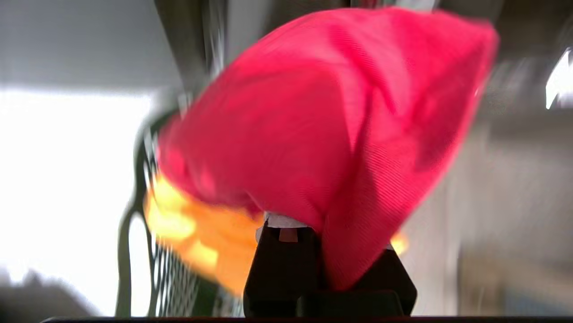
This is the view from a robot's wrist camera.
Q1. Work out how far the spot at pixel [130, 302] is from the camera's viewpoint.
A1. 57.1cm

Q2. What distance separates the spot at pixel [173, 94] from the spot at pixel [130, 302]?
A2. 43.6cm

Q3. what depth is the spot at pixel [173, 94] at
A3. 61.6cm

